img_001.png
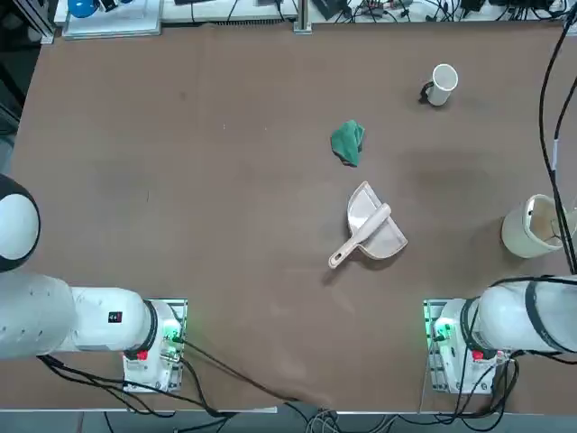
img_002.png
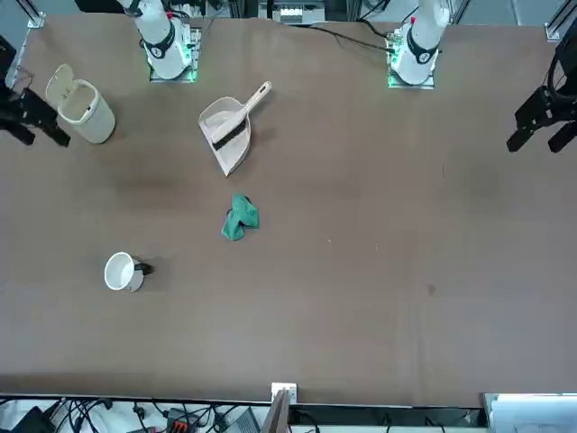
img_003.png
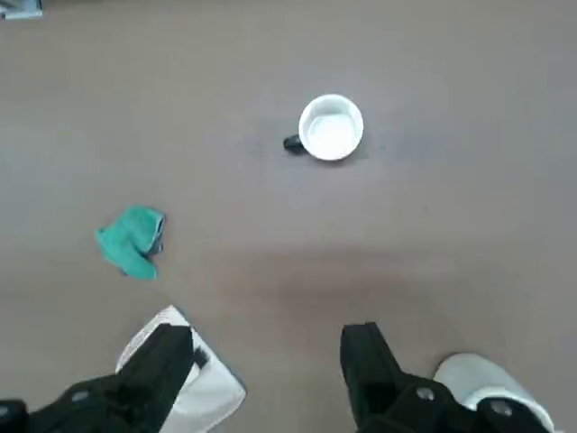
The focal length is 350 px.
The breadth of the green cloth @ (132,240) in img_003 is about 11.6 centimetres.
